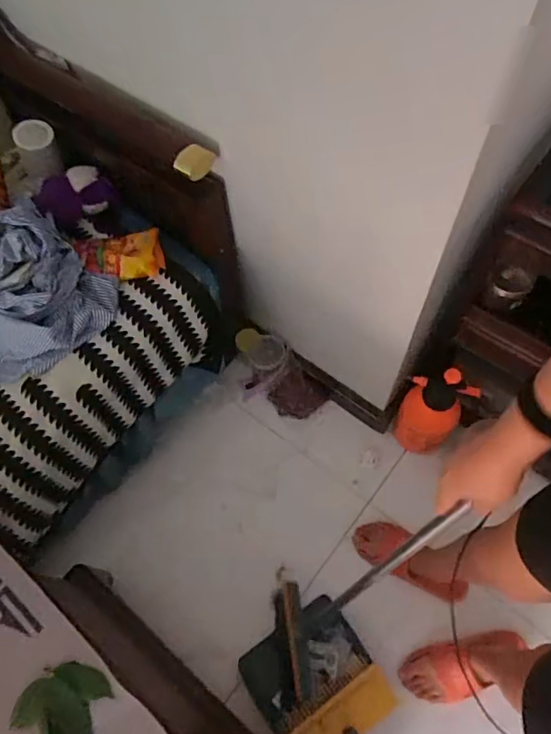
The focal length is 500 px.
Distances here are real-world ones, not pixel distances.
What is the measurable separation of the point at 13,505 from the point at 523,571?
0.877 m

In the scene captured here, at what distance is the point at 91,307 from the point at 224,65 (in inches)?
20.35

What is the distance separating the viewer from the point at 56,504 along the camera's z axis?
1040 millimetres

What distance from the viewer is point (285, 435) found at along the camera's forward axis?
4.538ft

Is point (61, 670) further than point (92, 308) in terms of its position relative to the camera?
No

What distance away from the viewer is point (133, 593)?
1.159 m

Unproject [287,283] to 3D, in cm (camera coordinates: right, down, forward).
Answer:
(2.8, -20.4, 122.4)

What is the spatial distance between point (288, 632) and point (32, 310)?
853 mm

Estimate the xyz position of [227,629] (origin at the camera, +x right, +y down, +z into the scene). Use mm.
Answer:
(-113, 612, 1170)

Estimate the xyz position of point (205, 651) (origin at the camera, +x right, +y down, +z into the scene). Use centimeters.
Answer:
(-15.6, 64.0, 112.6)

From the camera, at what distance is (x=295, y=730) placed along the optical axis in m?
0.975

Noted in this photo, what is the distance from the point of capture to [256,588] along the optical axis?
4.080 feet

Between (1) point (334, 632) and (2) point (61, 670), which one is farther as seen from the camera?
(1) point (334, 632)

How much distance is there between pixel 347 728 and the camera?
3.160 feet

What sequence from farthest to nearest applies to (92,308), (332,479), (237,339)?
(237,339) > (332,479) > (92,308)

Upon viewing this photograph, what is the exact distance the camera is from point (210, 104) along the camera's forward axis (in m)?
0.809

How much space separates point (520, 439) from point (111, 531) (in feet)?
3.367

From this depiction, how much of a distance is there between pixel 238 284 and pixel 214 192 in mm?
254

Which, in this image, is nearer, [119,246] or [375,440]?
[119,246]

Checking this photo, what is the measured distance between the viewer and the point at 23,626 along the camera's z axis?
2.324 feet

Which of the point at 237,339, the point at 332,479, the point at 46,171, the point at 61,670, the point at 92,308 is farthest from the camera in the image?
the point at 237,339

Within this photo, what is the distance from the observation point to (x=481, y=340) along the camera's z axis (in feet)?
3.426

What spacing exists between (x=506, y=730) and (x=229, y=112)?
119.0 centimetres
